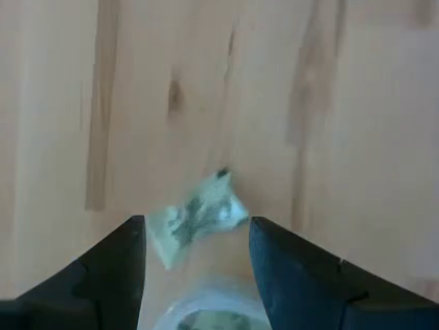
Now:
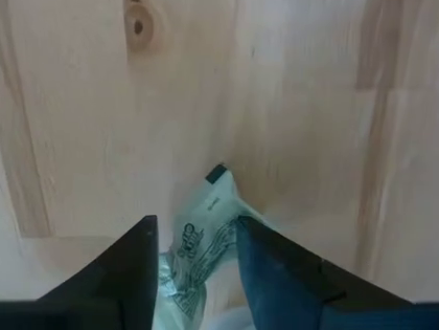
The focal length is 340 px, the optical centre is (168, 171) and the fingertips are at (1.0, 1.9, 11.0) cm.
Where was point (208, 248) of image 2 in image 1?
[203, 211]
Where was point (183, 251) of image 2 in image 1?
[188, 208]
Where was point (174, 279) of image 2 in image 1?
[177, 220]
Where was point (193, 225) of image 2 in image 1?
[198, 199]
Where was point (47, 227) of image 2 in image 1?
[102, 203]
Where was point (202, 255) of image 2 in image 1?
[198, 213]
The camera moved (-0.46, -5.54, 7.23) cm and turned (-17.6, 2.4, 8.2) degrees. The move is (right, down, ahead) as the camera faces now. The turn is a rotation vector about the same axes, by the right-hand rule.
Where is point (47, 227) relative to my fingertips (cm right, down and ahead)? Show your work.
In image 1: (102, 203)
Lens distortion: small
With the camera's turn undone = (102, 203) rotated by (17.6, -2.4, -8.2) degrees = (84, 108)
Shift in y = 108 - 227 = -119 px
Pixels from centre = 108 - 171 = -63 px
Depth = (focal length * move down - pixels from centre * move ahead) / shift = (340 * (-5.54) - (-63) * 7.23) / (-119) = (-1883.6 - (-455.49)) / (-119) = -1428.11 / (-119) = 12.0 cm
Right of the camera = (x - centre x) * depth / focal length = (47 - 168) * 12.0 / 340 = -4.3 cm
Down from the camera = (y - centre y) * depth / focal length = (227 - 171) * 12.0 / 340 = 2.0 cm
Offset = (right, down, depth) - fingertips = (-4.3, 2.0, 12.0) - (1.0, 1.9, 11.0) = (-5.3, 0.1, 1.0) cm
Between the fingers? no
